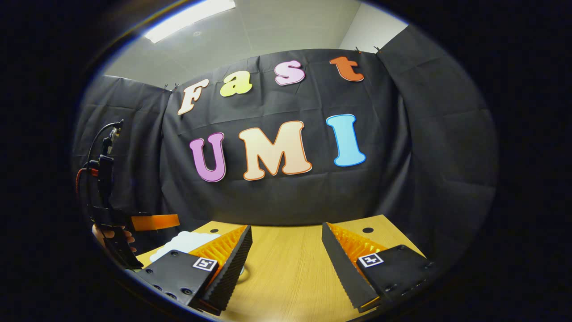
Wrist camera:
Q1. How far is the black cloth wall at (286, 197) from where the picture was taken? No need to be exact.
A1. About 0.75 m from the camera.

Q2. How far does the surface at (229, 119) lie from the point of view of this shot? No need to be exact.
A2. Approximately 0.81 m.

Q3. What depth does the camera see the surface at (286, 103) at? No need to be exact.
A3. Estimated at 0.77 m.

Q4. which is deeper the surface at (313, 243) or the surface at (224, 96)
A4. The surface at (224, 96), by depth.

Q5. What is the depth value of the surface at (279, 80)? No need to be exact.
A5. Estimated at 0.79 m.

Q6. the surface at (279, 57) further than 0.4 m from cam
Yes or no?
A6. Yes.

